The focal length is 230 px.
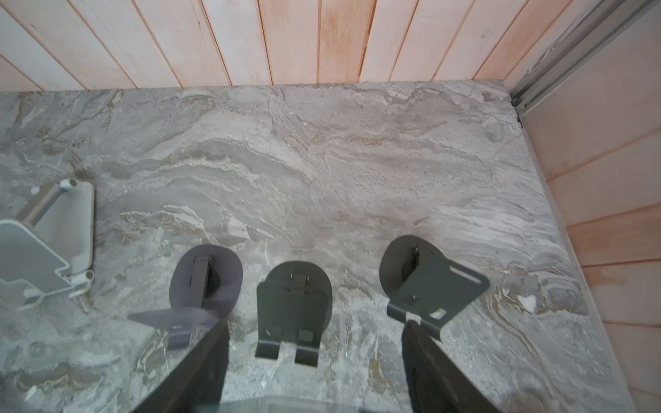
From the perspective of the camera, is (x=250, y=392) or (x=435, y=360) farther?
(x=250, y=392)

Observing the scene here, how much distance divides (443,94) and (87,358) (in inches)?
22.21

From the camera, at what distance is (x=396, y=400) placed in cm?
24.1

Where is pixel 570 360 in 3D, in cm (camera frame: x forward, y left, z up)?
(25.5, -28.4, -16.3)

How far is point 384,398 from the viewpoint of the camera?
24.2cm

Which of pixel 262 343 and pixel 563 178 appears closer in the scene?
pixel 262 343

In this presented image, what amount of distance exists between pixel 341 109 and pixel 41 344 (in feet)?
1.483

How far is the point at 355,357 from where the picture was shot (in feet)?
0.829

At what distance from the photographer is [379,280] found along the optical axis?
27.8 cm

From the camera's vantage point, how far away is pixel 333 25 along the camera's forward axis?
0.969ft

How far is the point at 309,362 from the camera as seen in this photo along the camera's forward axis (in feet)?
0.676

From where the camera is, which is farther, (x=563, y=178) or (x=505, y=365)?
(x=563, y=178)

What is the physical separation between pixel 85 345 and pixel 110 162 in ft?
0.700

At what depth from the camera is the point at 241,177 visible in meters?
0.317

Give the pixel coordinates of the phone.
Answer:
(286, 405)

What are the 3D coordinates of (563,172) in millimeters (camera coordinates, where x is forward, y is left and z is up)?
(355, -384, 42)

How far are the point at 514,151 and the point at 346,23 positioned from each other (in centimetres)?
29.2

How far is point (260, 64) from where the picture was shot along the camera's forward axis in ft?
1.108
